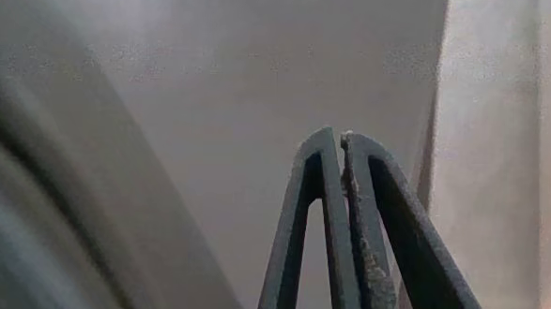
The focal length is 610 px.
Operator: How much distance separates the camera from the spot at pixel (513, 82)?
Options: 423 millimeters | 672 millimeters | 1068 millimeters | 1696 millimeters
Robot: 1068 millimeters
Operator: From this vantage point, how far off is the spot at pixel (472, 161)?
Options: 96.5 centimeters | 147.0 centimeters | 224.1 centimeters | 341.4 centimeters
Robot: 96.5 centimeters
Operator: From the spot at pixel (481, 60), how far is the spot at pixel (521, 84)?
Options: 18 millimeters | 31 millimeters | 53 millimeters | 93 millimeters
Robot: 93 millimeters
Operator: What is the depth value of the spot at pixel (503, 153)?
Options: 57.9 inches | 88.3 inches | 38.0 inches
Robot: 38.0 inches
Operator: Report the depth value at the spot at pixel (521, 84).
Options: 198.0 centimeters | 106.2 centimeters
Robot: 106.2 centimeters
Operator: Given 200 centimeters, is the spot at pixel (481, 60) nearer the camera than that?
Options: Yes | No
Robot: Yes
